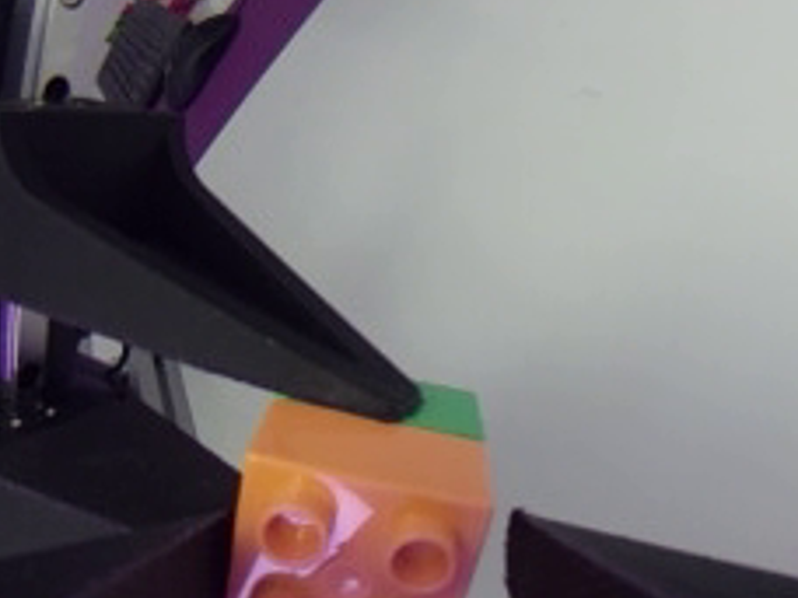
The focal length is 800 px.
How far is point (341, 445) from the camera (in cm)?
10.4
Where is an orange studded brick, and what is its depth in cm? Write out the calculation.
Position in the image: (351, 547)
Edges: (235, 517), (474, 568)
Size in pixels = √((474 - 235)² + (568 - 517)²) = 244 px
Real size ≈ 3.1 cm
Depth = focal length × real size / size in pixels = 800 × 3.1 / 244 = 10.2 cm
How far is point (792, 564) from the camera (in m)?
0.216
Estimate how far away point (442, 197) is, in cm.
42.8
